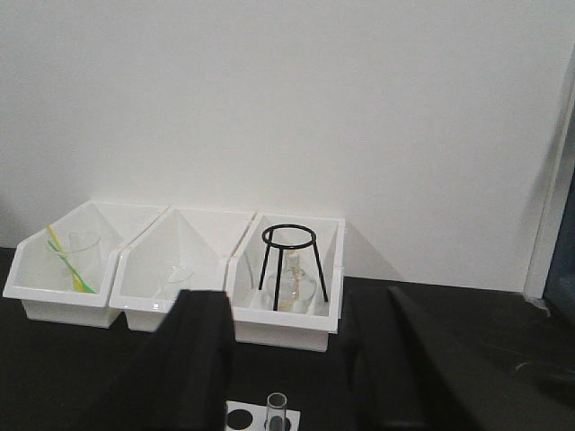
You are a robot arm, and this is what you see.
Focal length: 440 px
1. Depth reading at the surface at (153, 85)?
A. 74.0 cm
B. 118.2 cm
A.
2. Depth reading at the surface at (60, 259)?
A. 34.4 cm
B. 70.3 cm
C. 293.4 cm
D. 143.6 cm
B.
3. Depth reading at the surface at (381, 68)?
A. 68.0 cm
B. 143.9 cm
A.
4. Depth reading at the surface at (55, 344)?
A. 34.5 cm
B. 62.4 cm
B.
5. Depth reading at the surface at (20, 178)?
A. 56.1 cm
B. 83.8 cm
B.
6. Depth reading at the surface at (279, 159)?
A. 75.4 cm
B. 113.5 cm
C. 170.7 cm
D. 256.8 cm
A.
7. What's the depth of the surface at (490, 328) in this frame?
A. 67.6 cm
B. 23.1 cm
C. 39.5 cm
A.
